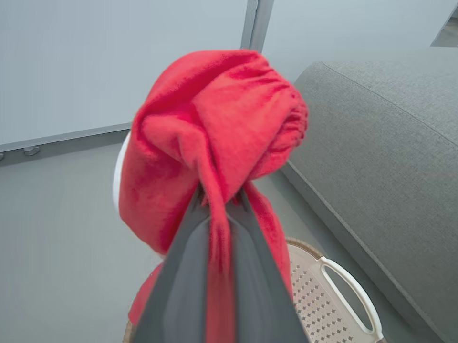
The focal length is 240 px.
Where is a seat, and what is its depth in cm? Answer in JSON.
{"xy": [408, 167], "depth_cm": 32.5}
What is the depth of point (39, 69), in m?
0.472
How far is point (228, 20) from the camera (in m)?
0.576
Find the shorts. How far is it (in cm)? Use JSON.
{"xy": [212, 142], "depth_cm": 8.4}
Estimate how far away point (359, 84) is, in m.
0.396
